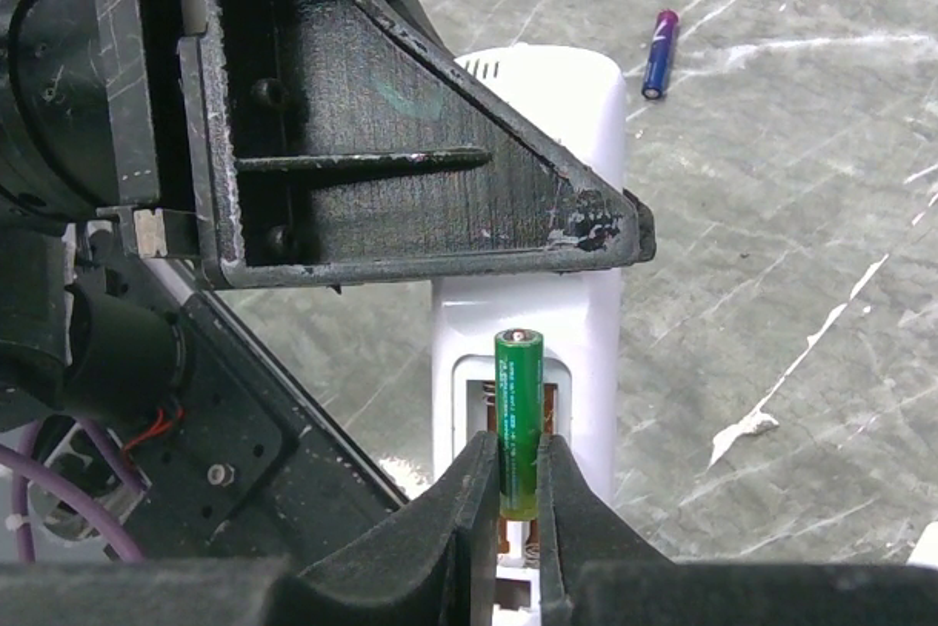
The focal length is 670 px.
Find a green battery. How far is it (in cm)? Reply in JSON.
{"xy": [520, 343], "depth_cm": 13.6}
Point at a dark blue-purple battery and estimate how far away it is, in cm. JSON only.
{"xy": [665, 54], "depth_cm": 32.1}
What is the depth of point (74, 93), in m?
0.147
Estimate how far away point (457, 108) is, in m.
0.135
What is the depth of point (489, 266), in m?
0.137
